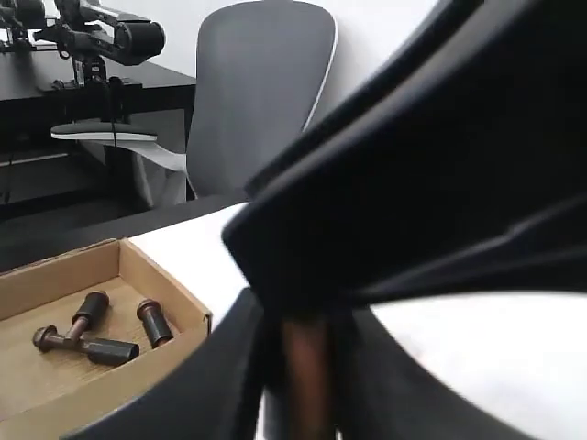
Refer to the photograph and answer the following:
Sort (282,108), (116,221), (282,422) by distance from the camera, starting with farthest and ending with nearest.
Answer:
(282,108) > (116,221) > (282,422)

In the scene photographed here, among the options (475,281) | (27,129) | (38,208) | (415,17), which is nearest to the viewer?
(475,281)

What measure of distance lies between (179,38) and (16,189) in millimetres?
1234

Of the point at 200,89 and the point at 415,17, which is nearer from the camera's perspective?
the point at 415,17

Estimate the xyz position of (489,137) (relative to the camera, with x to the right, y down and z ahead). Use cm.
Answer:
(2.7, -0.9, 6.3)

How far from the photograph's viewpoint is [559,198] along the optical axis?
0.067 meters

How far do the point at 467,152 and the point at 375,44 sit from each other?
0.896 meters

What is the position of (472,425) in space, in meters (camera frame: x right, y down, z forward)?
(0.024, 0.031, 0.062)

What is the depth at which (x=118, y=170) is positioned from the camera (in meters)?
2.202

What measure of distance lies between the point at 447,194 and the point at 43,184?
245.8cm

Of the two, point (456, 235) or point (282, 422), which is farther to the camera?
point (282, 422)

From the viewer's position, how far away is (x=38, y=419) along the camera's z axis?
0.279 m

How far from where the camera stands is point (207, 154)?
1184 millimetres

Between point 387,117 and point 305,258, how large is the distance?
0.089 feet

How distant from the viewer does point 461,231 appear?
0.230 feet

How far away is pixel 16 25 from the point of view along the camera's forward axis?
1707 millimetres

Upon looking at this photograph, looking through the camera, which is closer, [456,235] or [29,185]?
[456,235]

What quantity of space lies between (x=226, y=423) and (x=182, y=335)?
294 millimetres

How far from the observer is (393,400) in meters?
0.069

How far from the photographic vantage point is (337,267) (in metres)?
0.076

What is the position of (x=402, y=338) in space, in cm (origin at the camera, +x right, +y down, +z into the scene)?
(9.5, 12.3, 40.3)

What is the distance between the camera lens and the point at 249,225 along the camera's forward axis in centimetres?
7.6

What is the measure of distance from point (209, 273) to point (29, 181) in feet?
6.966
